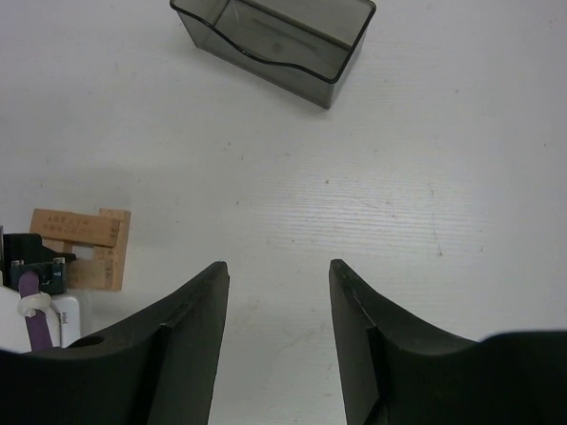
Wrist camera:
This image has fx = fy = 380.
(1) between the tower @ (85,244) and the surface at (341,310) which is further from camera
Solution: tower @ (85,244)
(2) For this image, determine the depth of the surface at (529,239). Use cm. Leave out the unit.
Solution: 33.7
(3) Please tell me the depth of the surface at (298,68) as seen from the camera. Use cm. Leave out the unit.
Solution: 30.7
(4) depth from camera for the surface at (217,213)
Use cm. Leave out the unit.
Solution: 35.8
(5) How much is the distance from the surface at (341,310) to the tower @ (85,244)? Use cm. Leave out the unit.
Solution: 31.3
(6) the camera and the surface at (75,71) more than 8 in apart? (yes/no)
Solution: Yes
